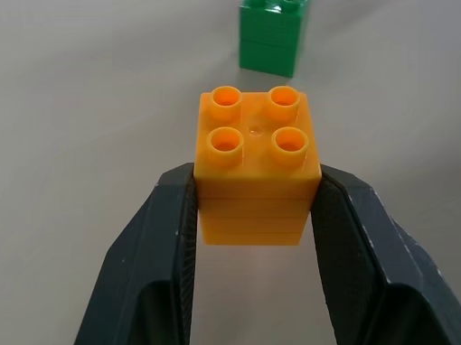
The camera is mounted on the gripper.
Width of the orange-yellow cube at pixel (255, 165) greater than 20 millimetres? Yes
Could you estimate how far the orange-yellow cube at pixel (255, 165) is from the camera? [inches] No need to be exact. 4 inches
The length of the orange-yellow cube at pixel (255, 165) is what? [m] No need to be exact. 0.05 metres
